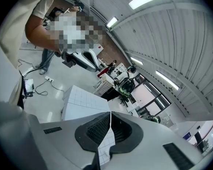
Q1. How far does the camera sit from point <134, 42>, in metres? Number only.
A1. 2.26

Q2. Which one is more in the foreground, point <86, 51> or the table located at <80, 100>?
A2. point <86, 51>

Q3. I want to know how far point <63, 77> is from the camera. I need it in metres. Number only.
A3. 1.55

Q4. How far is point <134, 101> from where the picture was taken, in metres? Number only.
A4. 3.91

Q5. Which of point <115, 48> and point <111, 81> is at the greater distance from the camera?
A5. point <115, 48>

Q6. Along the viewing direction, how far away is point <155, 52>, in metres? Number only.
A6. 1.54

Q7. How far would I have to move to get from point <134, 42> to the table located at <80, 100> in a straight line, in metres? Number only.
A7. 3.41

